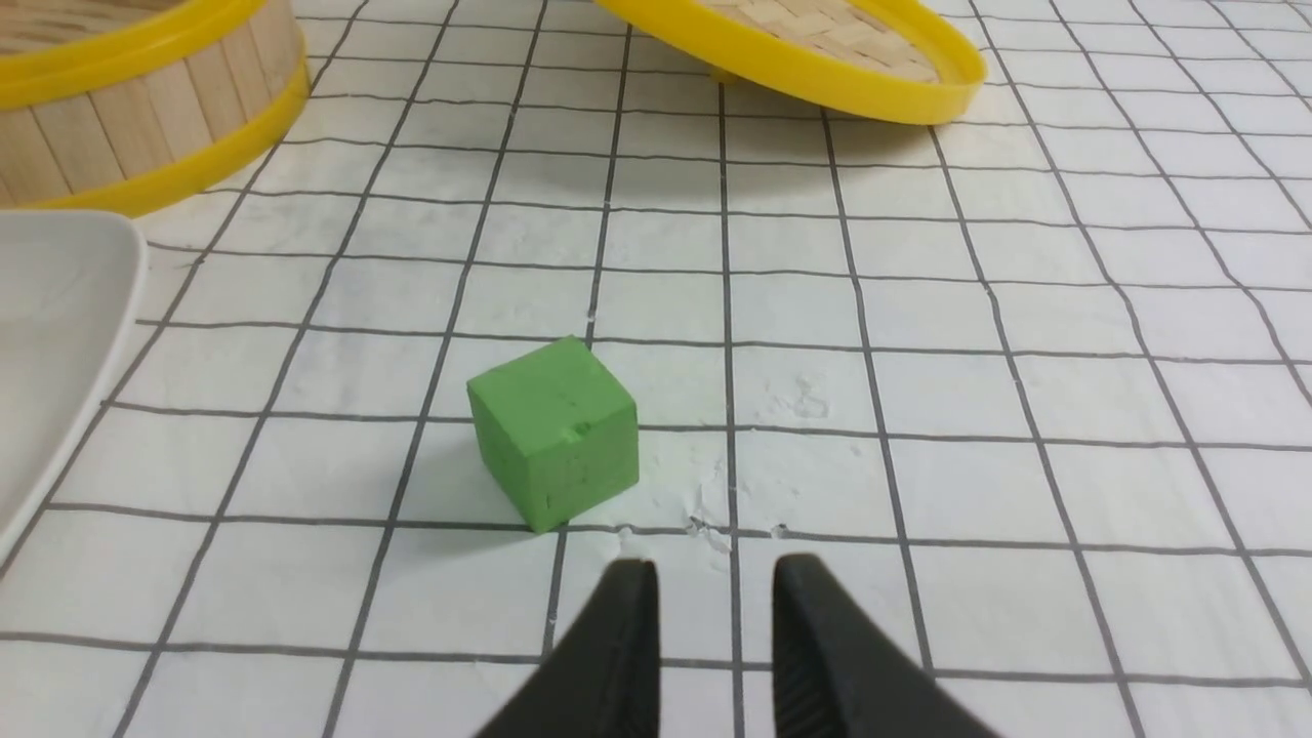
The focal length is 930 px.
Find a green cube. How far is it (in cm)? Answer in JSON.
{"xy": [554, 406], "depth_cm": 24.7}
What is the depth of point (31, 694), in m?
0.223
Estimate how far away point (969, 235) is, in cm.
37.2
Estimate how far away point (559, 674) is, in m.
0.086
